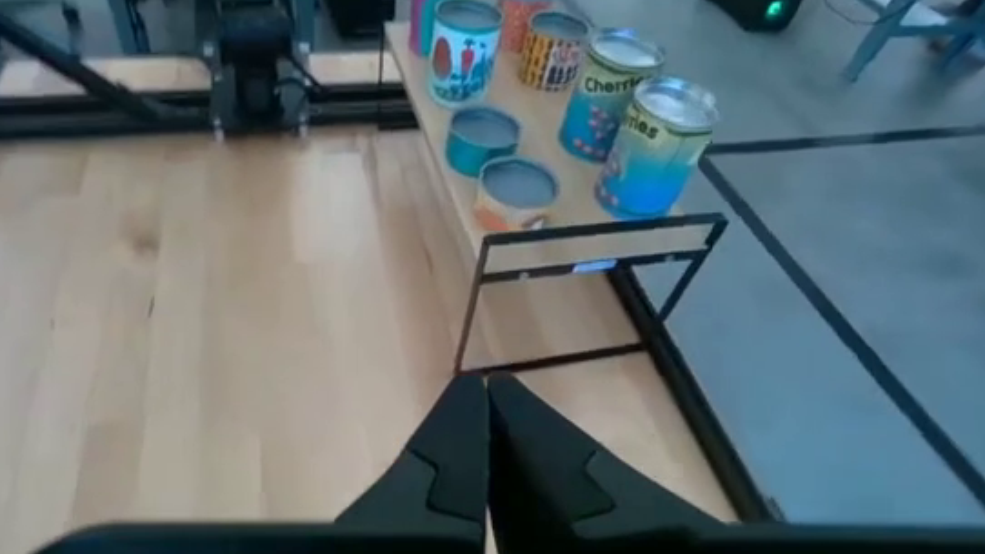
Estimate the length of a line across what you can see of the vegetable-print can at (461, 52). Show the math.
Physical size ≈ 6.0 cm
Edges: (432, 48), (495, 58)
Apparent size = √((495 - 432)² + (58 - 48)²) = 64 px
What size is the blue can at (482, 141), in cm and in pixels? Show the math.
Physical size ≈ 5.9 cm
Edges: (447, 133), (514, 150)
Apparent size = √((514 - 447)² + (150 - 133)²) = 69 px
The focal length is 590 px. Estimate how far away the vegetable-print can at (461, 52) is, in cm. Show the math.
Distance from the camera = focal length · physical size / apparent size = 590 · 6.0 / 64 = 55.3 cm
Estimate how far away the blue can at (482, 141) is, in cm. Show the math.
Distance from the camera = focal length · physical size / apparent size = 590 · 5.9 / 69 = 50.4 cm
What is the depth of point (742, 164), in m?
2.402
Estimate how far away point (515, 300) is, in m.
0.621
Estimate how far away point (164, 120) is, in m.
0.741
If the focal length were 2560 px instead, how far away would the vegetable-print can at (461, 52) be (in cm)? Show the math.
Distance from the camera = focal length · physical size / apparent size = 2560 · 6.0 / 64 = 240.0 cm
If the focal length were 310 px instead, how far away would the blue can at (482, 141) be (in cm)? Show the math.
Distance from the camera = focal length · physical size / apparent size = 310 · 5.9 / 69 = 26.5 cm
